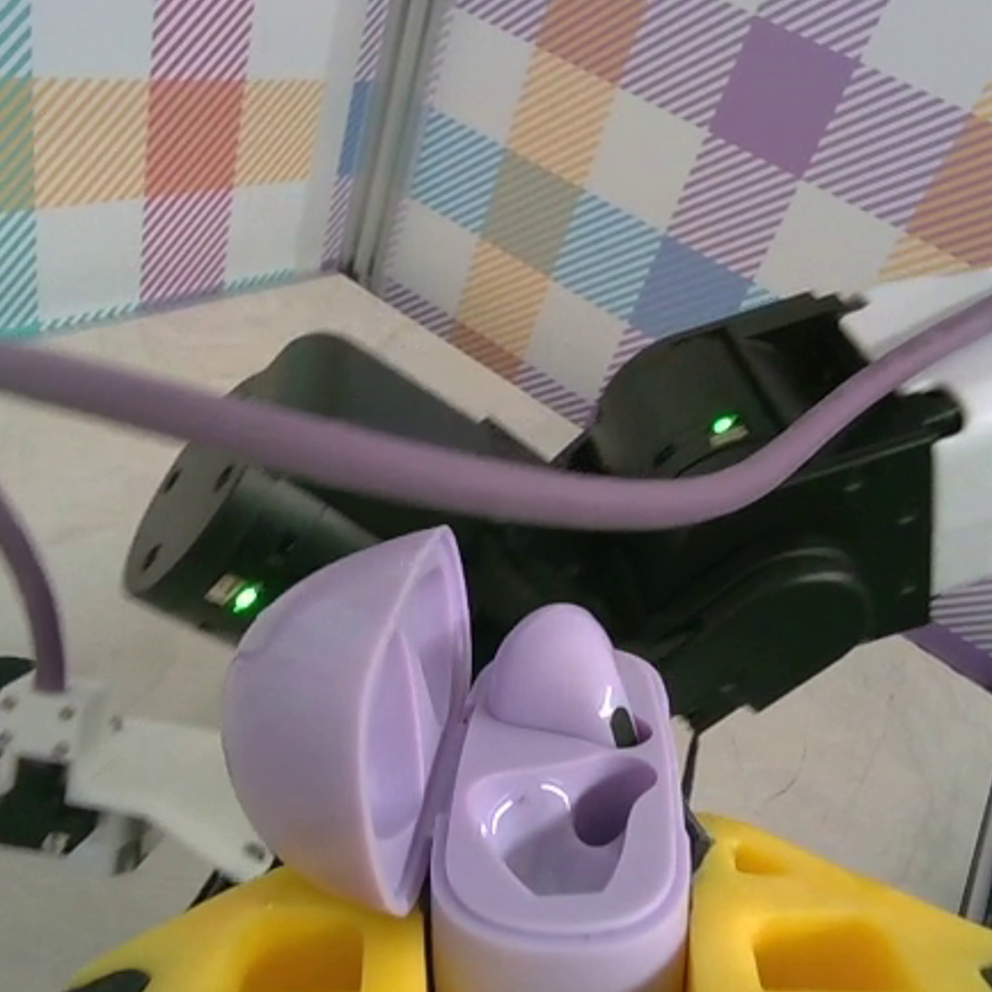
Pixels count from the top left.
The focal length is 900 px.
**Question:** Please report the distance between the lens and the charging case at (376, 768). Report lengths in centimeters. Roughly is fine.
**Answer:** 7 centimeters

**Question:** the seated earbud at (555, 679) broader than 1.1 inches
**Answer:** No

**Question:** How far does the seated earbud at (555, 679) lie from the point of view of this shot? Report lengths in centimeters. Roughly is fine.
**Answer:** 8 centimeters

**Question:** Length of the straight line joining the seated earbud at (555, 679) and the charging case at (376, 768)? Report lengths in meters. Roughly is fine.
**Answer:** 0.02 meters

